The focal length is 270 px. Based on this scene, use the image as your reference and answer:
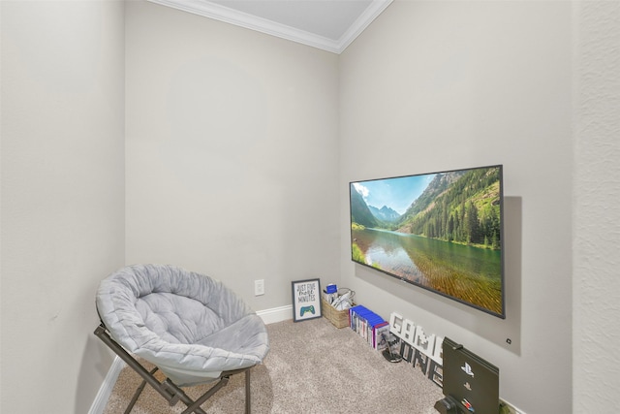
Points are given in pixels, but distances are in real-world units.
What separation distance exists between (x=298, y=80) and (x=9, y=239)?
2.33 meters

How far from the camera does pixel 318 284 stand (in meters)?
2.57

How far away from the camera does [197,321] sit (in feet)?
5.19

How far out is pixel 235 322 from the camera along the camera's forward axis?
164cm

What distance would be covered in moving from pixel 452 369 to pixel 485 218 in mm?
839

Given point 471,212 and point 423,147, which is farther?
point 423,147

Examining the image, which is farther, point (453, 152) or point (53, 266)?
point (453, 152)

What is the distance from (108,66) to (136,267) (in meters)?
1.22

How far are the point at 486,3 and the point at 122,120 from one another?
2.38 m

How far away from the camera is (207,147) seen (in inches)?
87.1

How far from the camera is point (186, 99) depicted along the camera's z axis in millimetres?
2152

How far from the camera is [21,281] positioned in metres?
0.83

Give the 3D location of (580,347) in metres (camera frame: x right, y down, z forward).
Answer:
(0.35, 0.18, 0.35)

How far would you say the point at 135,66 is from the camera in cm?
201

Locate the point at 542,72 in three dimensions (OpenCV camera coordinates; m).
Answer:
(1.06, -0.61, 1.22)

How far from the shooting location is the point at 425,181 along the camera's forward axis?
166 cm

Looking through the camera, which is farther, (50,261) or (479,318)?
(479,318)

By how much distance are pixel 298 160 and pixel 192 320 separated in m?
1.60

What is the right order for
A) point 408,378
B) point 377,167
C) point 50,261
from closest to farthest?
1. point 50,261
2. point 408,378
3. point 377,167

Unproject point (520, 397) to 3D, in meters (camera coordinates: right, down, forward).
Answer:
(1.03, 0.93, 1.31)

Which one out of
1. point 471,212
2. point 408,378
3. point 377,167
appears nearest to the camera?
point 471,212

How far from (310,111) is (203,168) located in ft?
3.76

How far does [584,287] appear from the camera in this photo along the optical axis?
1.14ft
